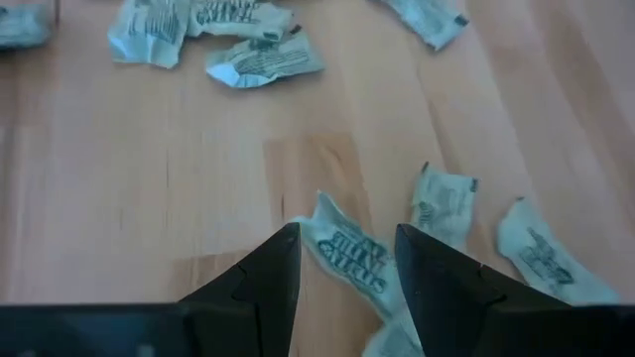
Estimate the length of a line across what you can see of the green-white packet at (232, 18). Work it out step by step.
True size ≈ 4.8 cm
Opposite edges: (189, 16), (290, 22)
Apparent size = √((290 − 189)² + (22 − 16)²) = 101 px
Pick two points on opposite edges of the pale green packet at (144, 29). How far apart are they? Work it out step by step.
True size ≈ 3.2 cm
Opposite edges: (111, 25), (184, 35)
Apparent size = √((184 − 111)² + (35 − 25)²) = 74 px
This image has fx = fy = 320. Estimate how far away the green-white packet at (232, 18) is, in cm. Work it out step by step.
Distance = focal length × true size ÷ apparent size = 320 × 4.8 ÷ 101 = 15.2 cm
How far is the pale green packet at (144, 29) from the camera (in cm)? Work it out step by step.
Distance = focal length × true size ÷ apparent size = 320 × 3.2 ÷ 74 = 13.8 cm
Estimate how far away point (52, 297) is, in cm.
11.5
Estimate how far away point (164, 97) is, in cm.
14.6
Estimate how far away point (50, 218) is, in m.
0.123
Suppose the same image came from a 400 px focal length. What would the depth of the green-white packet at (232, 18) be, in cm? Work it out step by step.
Distance = focal length × true size ÷ apparent size = 400 × 4.8 ÷ 101 = 19.0 cm
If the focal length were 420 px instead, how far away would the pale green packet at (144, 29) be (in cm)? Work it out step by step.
Distance = focal length × true size ÷ apparent size = 420 × 3.2 ÷ 74 = 18.2 cm
